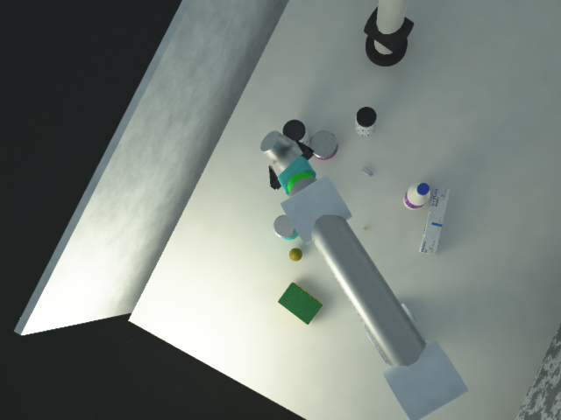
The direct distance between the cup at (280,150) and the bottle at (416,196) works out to 0.38 m.
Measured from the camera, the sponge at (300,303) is 1.54 m away.
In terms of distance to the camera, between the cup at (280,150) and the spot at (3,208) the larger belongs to the spot at (3,208).
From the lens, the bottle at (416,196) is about 1.39 m away.
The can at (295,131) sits 1.51 m from the camera.
